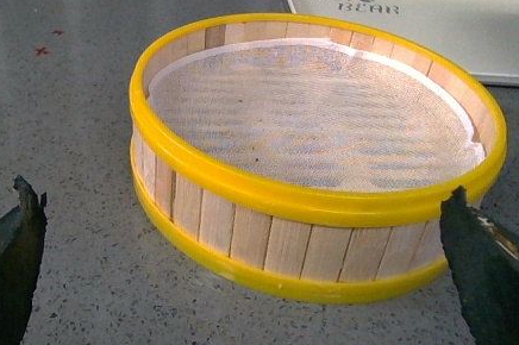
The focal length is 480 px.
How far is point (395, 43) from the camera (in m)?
0.354
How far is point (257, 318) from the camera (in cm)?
22.5
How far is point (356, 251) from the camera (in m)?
0.213
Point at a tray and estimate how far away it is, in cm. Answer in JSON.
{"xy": [512, 37], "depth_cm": 55.9}
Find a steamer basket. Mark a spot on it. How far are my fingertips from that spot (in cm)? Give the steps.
Where the fingertips would meet: pixel (237, 214), depth ≈ 10.2 cm
Steamer basket: pixel (287, 239), depth ≈ 21.5 cm
Ahead = object depth − fingertip depth = 21.5 − 10.2 = 11.3 cm
Right of the fingertips ≈ 3.3 cm
Down from the fingertips ≈ 3.5 cm
Straight-line distance = √(ahead² + right² + down²) = √(11.3² + 3.3² + 3.5²) = 12.3 cm
